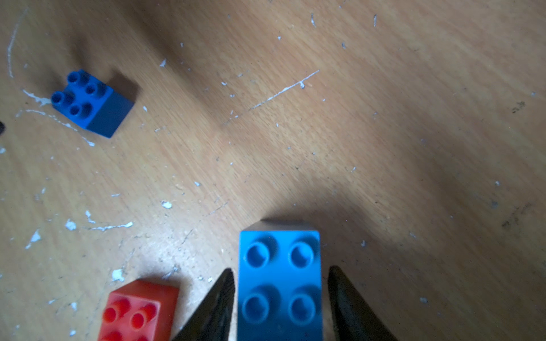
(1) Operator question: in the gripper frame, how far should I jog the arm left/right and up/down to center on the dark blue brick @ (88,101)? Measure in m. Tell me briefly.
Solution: The gripper should go 0.130m left and 0.068m up.
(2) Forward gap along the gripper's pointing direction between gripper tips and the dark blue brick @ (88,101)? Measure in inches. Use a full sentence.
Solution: Projected onto the approach axis, the distance from the fingertips to the dark blue brick @ (88,101) comes to 2.9in.
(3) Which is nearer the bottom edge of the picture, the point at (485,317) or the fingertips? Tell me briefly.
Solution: The point at (485,317) is nearer the bottom of the picture than the fingertips.
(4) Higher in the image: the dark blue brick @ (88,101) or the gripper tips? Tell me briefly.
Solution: In the image, the dark blue brick @ (88,101) appears higher than the gripper tips.
